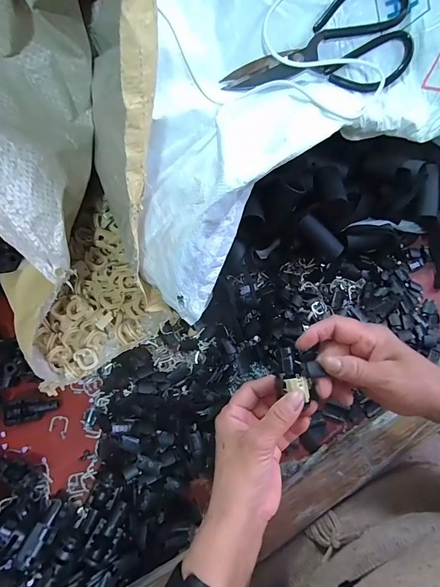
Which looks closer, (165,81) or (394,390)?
(394,390)

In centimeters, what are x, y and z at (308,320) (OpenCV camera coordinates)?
(10.3, 3.2, 38.4)

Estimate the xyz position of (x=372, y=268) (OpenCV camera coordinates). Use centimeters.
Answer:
(18.5, -3.0, 40.2)

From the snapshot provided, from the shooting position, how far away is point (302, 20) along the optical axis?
0.369 m

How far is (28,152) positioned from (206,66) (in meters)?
0.211

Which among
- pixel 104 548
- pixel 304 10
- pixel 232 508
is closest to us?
pixel 232 508

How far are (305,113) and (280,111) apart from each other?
0.92 inches

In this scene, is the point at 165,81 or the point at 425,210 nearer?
the point at 165,81

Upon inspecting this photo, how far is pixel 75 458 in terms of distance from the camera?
0.359 m

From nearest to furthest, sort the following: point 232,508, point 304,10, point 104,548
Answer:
point 232,508 < point 104,548 < point 304,10

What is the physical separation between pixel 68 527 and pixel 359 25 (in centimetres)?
59.8

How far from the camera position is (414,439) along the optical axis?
0.337 m

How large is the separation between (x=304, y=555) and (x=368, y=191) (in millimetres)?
401

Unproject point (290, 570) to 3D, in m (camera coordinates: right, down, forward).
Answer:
(0.065, 0.256, 0.299)

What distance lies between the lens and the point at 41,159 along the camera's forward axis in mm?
287

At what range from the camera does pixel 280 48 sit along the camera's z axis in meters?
0.377

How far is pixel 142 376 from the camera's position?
0.370 metres

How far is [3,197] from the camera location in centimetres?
26.1

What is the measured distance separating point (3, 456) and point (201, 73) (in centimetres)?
45.6

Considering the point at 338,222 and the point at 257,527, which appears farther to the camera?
the point at 338,222

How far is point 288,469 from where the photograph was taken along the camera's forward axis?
34.5cm

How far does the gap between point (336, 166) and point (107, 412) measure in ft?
1.258

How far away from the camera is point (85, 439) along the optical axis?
1.193 ft
